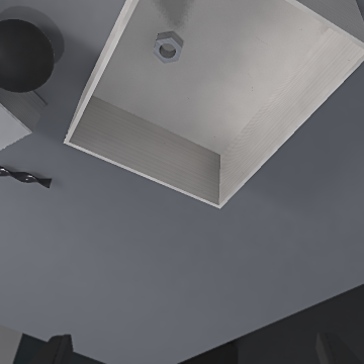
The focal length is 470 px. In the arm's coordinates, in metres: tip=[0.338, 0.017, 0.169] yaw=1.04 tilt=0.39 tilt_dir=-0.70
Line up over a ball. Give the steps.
Ball: pixel (16, 55)
Where the gripper would land: (214, 25)
Error right in the picture ≈ -0.110 m
Error up in the picture ≈ -0.004 m
Picture right, in the arm's axes = (cos(yaw), sin(yaw)) = (cos(1.04), sin(1.04)) = (0.506, 0.862)
Picture up, in the arm's axes = (-sin(yaw), cos(yaw)) = (-0.862, 0.506)
Move = error right × picture right + error up × picture up = -0.110 × (0.506, 0.862) + (-0.004) × (-0.862, 0.506) = (-0.052, -0.097) m
Target = tip + move = (0.338, 0.017) + (-0.052, -0.097) = (0.286, -0.080) m
Length of the move = √((-0.052)² + (-0.097)²) = 0.110 m
Lined up before the move (within 0.02 m)? 0.110 ≥ 0.02, so no
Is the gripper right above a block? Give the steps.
Block: pixel (2, 114)
Where the gripper would land: (214, 25)
Error right in the picture ≈ -0.134 m
Error up in the picture ≈ -0.051 m
Picture right, in the arm's axes = (cos(yaw), sin(yaw)) = (cos(1.04), sin(1.04)) = (0.506, 0.862)
Picture up, in the arm's axes = (-sin(yaw), cos(yaw)) = (-0.862, 0.506)
Move = error right × picture right + error up × picture up = -0.134 × (0.506, 0.862) + (-0.051) × (-0.862, 0.506) = (-0.024, -0.141) m
Target = tip + move = (0.338, 0.017) + (-0.024, -0.141) = (0.314, -0.124) m
Length of the move = √((-0.024)² + (-0.141)²) = 0.143 m
Lined up (within 0.02 m)? 0.143 ≥ 0.02, so no
